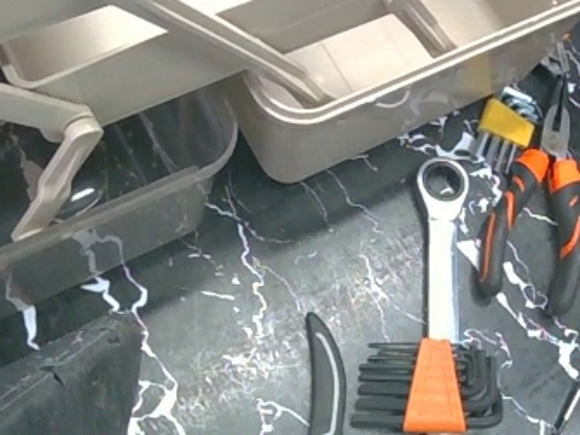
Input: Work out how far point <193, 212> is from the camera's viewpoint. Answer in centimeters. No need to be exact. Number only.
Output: 37
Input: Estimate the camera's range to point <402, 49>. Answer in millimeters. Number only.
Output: 472
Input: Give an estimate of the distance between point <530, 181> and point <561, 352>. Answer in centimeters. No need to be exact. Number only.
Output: 10
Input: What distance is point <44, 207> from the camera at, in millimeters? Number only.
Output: 300
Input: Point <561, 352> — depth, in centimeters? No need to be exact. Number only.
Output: 41
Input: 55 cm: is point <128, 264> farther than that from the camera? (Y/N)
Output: N
